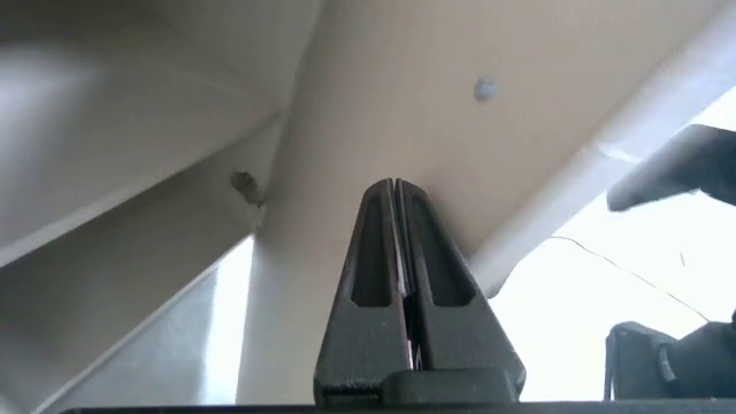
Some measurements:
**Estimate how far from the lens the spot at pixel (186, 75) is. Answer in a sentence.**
The depth of the spot at pixel (186, 75) is 46.4 cm.

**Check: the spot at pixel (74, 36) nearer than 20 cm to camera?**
nope

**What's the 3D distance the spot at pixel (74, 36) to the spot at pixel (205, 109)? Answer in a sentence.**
A string stretched from the spot at pixel (74, 36) to the spot at pixel (205, 109) would measure 16.5 cm.

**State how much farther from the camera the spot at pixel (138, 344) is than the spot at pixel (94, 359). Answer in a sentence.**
Measured from the camera, the spot at pixel (138, 344) sits behind the spot at pixel (94, 359) by 14.5 cm.

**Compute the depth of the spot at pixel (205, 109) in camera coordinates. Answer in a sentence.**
The depth of the spot at pixel (205, 109) is 44.0 cm.

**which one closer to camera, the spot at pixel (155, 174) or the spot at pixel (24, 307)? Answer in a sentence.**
Comparing the spot at pixel (155, 174) with the spot at pixel (24, 307), the nearer to the camera is the spot at pixel (155, 174).

